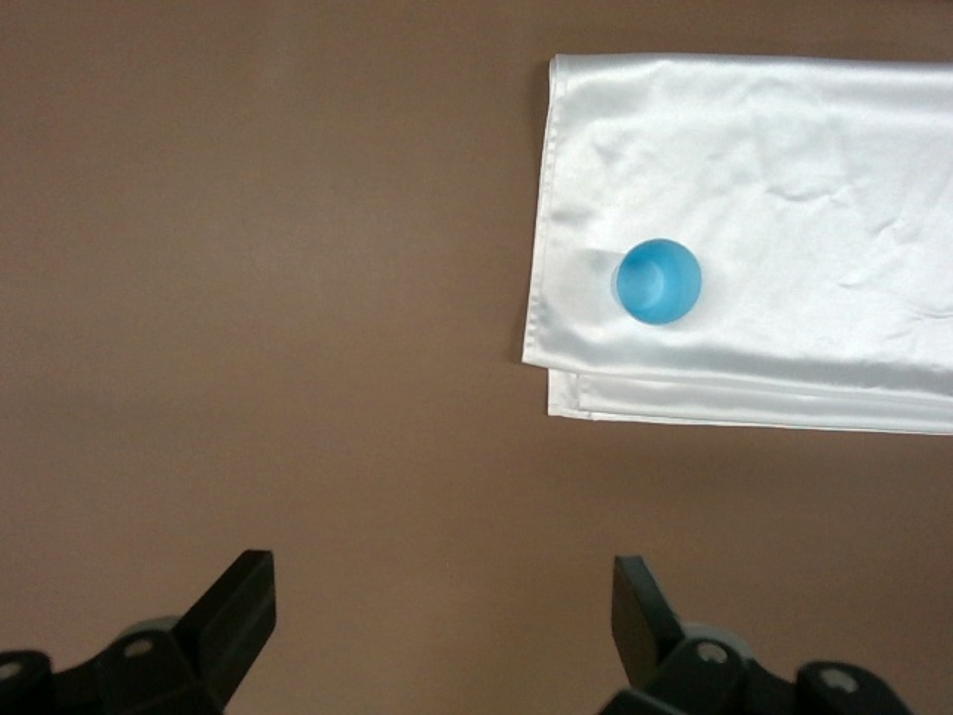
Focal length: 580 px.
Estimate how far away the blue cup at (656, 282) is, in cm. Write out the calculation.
True size ≈ 7.8 cm
Edges: (628, 311), (689, 250)
Size in the image = √((689 - 628)² + (311 - 250)²) = 86 px
Distance = focal length · true size / size in the image = 580 · 7.8 / 86 = 52.6 cm
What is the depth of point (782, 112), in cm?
56.1
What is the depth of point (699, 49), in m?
0.567
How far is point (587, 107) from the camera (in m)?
0.562
